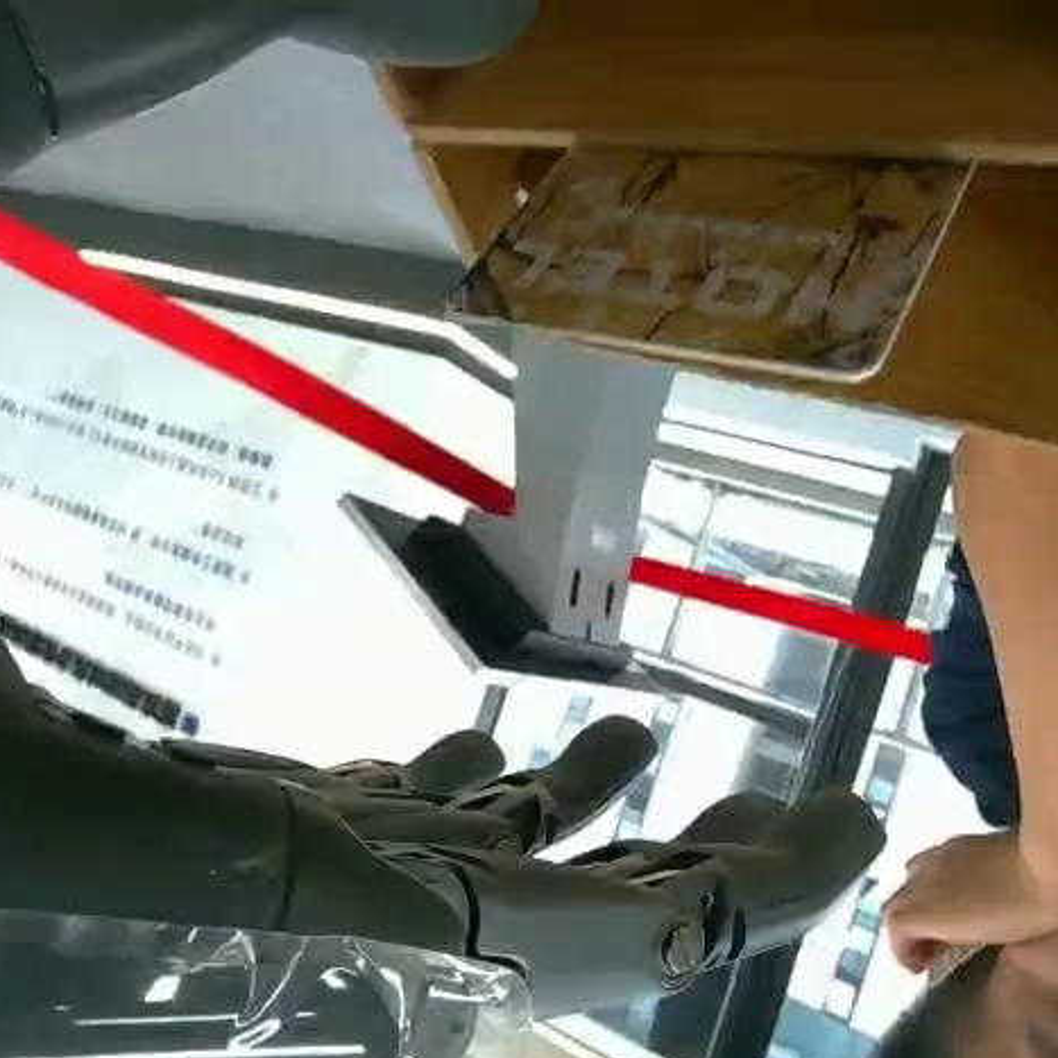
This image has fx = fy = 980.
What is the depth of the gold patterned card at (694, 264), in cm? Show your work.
Physical size ≈ 5.4 cm
Endpoints: (480, 257), (924, 272)
Size in pixels = √((924 - 480)² + (272 - 257)²) = 444 px
Distance from the camera = focal length · physical size / size in pixels = 980 · 5.4 / 444 = 11.9 cm
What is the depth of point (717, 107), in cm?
12.5
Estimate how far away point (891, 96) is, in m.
0.115
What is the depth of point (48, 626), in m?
3.244
